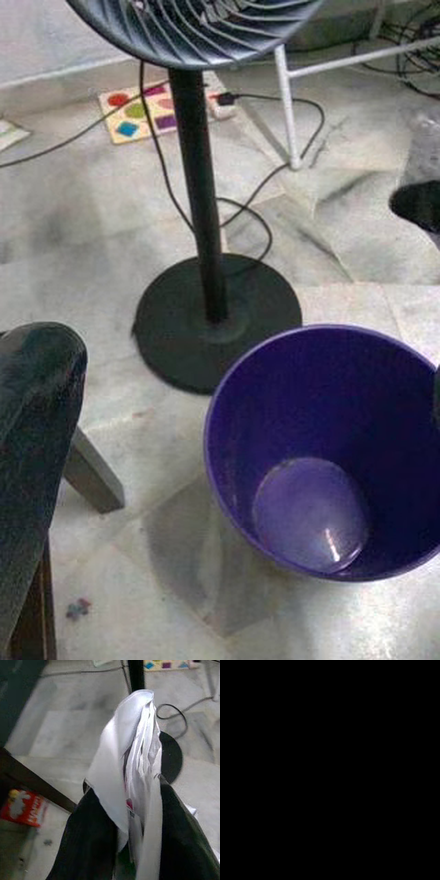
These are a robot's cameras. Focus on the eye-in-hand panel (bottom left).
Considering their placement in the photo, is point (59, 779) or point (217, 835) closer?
point (217, 835)

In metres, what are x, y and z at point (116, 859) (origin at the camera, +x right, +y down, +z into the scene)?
(0.002, 0.029, 0.061)

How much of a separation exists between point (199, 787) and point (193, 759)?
114 mm

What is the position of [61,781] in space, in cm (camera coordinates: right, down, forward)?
(-21.0, 5.0, 79.9)

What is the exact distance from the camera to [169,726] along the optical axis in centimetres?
80.4

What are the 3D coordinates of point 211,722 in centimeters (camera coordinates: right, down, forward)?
(42.2, -19.6, 77.5)

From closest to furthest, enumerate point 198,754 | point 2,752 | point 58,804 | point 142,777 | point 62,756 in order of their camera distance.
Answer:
point 142,777
point 2,752
point 58,804
point 198,754
point 62,756

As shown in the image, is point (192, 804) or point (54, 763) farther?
point (54, 763)

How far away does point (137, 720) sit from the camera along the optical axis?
9.6 cm

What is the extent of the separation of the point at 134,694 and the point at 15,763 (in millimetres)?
354

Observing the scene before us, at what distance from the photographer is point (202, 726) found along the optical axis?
77.6cm

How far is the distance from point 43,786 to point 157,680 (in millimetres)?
783

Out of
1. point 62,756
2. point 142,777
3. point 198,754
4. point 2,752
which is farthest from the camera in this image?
point 62,756

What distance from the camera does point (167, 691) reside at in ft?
2.918

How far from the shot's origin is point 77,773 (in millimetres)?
799

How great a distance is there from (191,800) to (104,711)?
0.559 meters

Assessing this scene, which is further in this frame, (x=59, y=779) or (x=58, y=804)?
(x=59, y=779)

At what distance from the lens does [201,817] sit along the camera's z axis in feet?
2.074

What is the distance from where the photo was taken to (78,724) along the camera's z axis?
2.979 feet

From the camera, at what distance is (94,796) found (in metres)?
0.064

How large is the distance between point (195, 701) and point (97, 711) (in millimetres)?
454

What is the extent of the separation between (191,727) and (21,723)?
848 mm

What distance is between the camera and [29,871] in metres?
0.689
